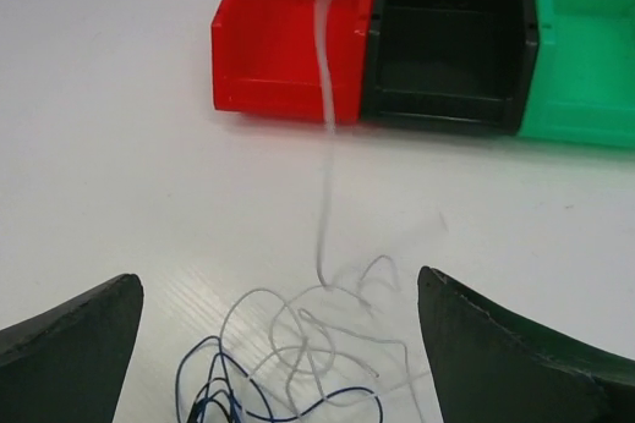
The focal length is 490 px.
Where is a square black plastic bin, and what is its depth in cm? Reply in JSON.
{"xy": [454, 36], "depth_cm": 45.4}
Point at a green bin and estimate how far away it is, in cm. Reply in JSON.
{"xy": [608, 70], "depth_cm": 41.3}
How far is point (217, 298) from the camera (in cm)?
34.5
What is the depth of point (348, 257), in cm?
35.2
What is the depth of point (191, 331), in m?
0.333
